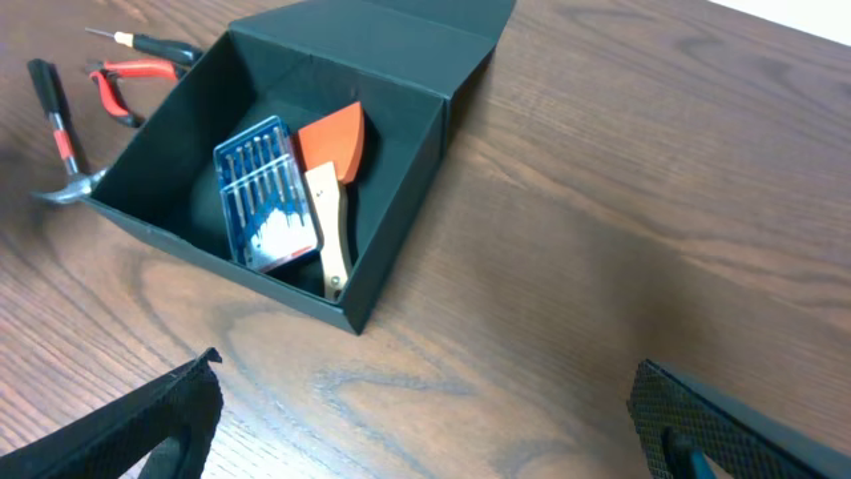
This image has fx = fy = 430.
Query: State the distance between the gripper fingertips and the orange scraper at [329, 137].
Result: 31 cm
